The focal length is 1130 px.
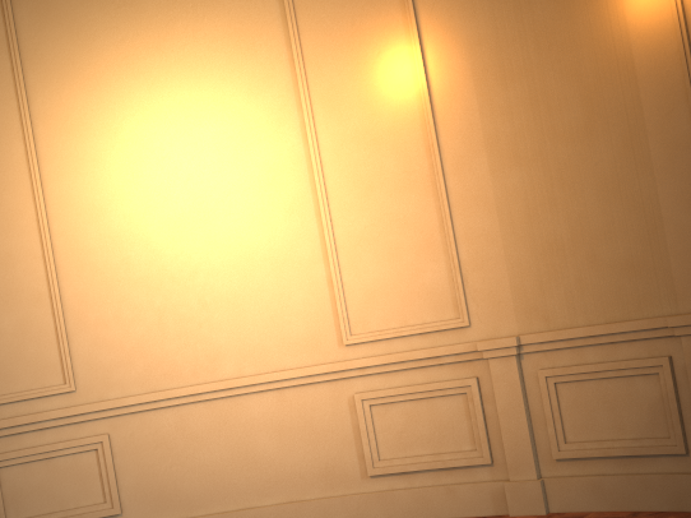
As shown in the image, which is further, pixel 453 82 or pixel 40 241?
pixel 40 241

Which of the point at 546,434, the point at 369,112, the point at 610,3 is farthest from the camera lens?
the point at 369,112

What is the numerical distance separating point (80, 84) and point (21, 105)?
348 millimetres

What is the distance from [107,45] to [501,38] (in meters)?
2.19

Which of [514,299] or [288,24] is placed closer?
[514,299]

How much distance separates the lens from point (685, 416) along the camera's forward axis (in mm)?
5166

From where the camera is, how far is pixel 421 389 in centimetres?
590

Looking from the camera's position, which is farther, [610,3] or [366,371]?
[366,371]

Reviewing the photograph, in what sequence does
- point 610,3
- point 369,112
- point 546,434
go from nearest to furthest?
point 610,3 → point 546,434 → point 369,112

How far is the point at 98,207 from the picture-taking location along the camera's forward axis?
6.23 m

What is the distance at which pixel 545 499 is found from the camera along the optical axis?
5.59 m

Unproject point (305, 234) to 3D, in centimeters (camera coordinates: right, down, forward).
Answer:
(-22, -13, 612)

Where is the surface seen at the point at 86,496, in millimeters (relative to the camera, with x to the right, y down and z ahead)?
(-1427, 1308, 6128)

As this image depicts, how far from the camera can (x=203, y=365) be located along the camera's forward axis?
620 cm

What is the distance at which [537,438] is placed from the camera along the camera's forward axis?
223 inches

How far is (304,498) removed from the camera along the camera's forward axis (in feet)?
20.1

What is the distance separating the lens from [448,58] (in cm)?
579

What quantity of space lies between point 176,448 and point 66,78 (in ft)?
7.03

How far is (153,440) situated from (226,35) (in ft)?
7.45

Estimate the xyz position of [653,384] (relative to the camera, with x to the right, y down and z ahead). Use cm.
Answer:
(141, 58, 526)

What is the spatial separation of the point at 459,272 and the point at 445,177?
49cm

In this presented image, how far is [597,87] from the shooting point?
17.5ft

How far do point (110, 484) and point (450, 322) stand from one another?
2063 millimetres
